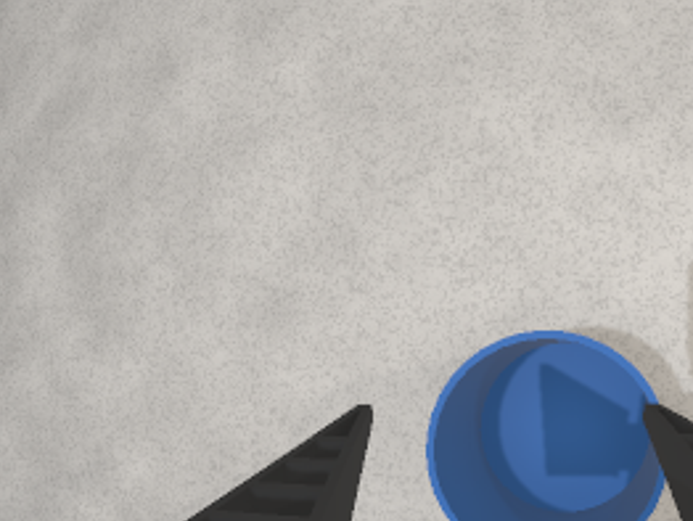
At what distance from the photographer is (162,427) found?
0.389 meters

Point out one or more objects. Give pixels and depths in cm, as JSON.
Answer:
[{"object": "mug", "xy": [543, 453], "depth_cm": 29.0}]

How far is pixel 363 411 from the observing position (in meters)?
0.146

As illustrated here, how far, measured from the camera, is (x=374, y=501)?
32.6cm

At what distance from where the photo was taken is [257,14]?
405mm

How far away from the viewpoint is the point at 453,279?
325mm

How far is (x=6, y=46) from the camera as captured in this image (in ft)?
1.734

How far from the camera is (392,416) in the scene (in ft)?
1.077

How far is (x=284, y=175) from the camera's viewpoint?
0.376 metres

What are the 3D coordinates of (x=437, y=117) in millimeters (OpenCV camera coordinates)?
(48, -78, 342)
